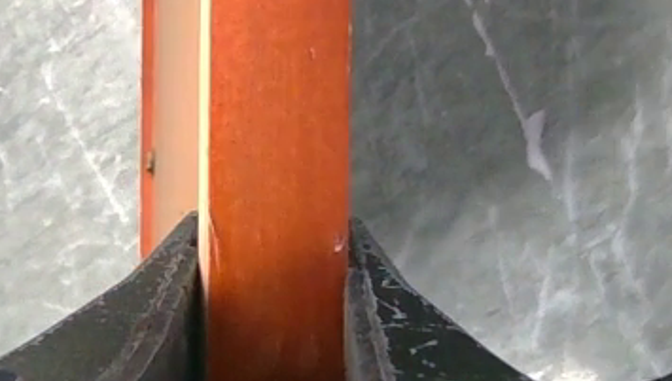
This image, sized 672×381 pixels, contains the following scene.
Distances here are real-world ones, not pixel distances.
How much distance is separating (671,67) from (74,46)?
0.305 meters

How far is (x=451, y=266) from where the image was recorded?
40.3 centimetres

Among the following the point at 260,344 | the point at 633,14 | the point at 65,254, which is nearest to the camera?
the point at 260,344

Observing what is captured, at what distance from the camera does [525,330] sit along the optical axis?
39.7 centimetres

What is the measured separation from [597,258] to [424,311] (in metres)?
0.310

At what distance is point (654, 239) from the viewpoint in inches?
15.01

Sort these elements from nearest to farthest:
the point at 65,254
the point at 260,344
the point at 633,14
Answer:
the point at 260,344
the point at 633,14
the point at 65,254

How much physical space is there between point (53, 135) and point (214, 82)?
368mm

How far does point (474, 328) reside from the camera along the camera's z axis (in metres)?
0.402

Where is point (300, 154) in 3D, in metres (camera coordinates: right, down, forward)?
(-0.005, -0.005, 0.109)

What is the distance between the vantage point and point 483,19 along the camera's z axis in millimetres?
392

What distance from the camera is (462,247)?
0.401 m

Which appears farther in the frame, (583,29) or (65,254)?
(65,254)

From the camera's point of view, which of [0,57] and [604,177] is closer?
[604,177]

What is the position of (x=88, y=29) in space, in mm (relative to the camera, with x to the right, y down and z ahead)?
(-135, -88, 437)

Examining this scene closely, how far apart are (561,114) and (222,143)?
12.04 inches

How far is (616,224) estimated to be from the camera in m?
0.385

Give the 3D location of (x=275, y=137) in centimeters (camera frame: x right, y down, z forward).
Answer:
(-0.8, -0.7, 10.9)

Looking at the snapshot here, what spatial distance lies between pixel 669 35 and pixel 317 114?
0.312 m

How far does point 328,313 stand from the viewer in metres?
0.115

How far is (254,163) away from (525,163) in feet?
0.987

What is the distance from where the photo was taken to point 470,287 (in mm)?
401

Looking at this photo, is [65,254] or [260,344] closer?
[260,344]
